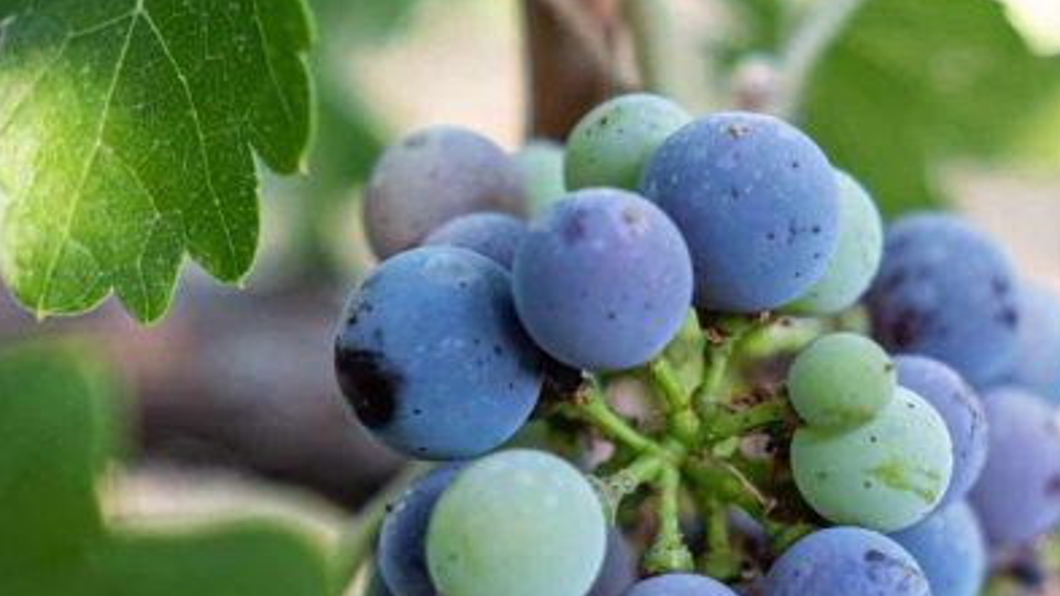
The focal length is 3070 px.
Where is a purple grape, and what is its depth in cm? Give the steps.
Location: (748, 209)
Opposite edges: (699, 120), (797, 295)
Apparent span = √((797 − 699)² + (295 − 120)²) = 201 px
Actual span ≈ 1.3 cm
Distance = focal length × actual span ÷ apparent span = 3070 × 1.3 ÷ 201 = 19.9 cm
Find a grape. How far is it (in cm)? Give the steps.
Location: (438, 354)
Opposite edges: (395, 257), (481, 451)
Apparent span = √((481 − 395)² + (451 − 257)²) = 212 px
Actual span ≈ 1.4 cm
Distance = focal length × actual span ÷ apparent span = 3070 × 1.4 ÷ 212 = 20.3 cm
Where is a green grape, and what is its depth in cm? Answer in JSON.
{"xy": [516, 540], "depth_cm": 18.9}
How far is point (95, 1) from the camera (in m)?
0.213
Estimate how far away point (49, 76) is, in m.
0.216
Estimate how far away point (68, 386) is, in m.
0.179
